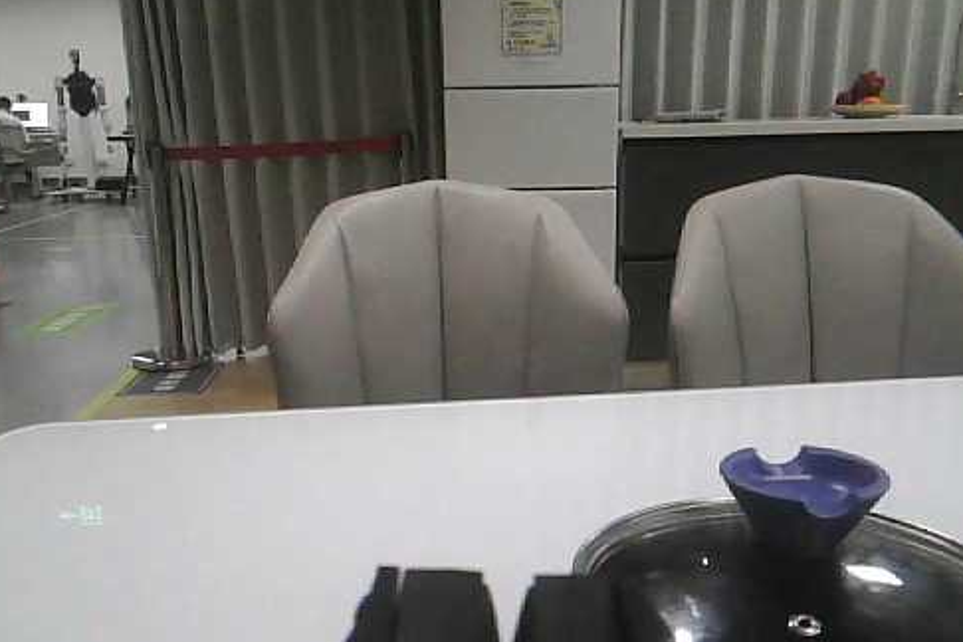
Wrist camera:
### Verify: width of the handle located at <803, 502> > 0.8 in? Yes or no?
yes

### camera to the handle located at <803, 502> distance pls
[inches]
About 13 in.

